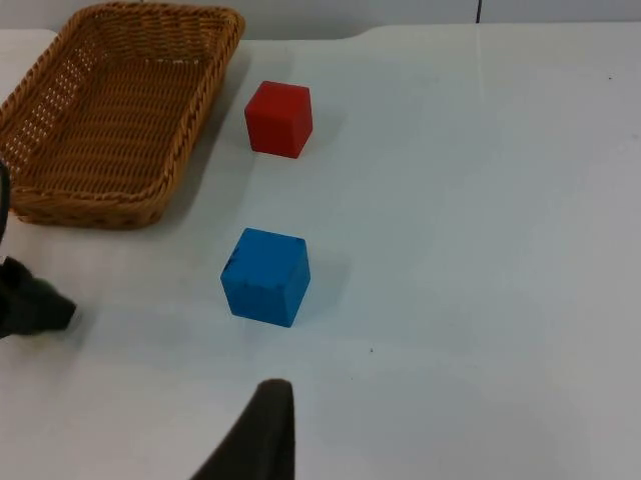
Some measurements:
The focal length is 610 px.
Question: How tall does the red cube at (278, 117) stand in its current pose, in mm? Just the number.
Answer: 48

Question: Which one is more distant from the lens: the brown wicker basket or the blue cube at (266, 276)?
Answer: brown wicker basket

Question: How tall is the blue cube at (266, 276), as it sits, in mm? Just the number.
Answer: 51

